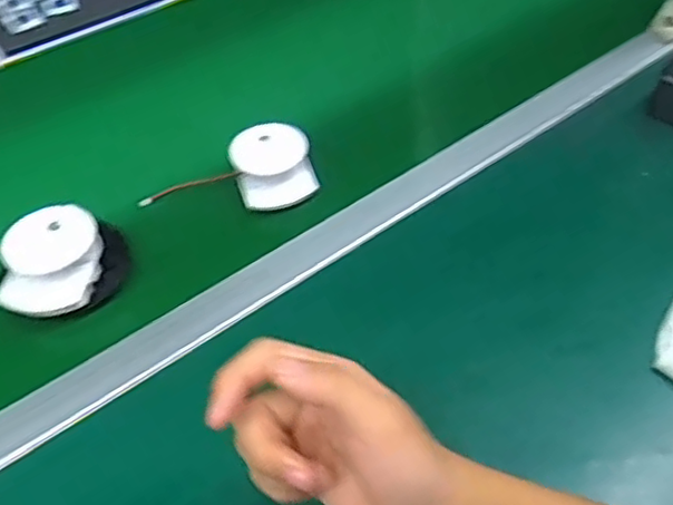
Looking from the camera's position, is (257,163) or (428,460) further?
(257,163)

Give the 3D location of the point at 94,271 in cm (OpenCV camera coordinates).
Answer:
(-18.4, 1.5, 55.0)

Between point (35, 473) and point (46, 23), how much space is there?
1.772 ft

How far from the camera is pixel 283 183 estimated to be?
61.5 cm

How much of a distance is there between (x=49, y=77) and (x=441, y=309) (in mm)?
622

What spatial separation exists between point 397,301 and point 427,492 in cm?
21.7

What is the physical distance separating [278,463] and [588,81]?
642 mm

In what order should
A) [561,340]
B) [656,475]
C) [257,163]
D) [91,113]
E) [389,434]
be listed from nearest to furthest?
[389,434]
[656,475]
[561,340]
[257,163]
[91,113]

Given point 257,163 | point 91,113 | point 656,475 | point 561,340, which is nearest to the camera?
point 656,475

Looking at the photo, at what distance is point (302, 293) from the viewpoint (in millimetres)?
512

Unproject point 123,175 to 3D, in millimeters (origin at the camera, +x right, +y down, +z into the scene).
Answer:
(-284, -103, 961)

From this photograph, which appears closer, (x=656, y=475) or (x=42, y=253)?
(x=656, y=475)

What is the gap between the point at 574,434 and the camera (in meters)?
0.478

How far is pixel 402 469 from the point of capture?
0.318 meters

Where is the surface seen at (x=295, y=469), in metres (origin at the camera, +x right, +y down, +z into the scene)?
(-0.019, 0.103, 0.328)

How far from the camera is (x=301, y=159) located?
620 millimetres

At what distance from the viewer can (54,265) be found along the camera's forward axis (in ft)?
1.779

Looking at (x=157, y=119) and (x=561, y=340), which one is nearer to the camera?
(x=561, y=340)

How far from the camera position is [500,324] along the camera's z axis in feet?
1.730

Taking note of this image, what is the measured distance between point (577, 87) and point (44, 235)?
23.13 inches

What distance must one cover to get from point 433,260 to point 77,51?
577 mm

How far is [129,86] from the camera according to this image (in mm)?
913

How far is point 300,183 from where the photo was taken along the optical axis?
0.612 meters
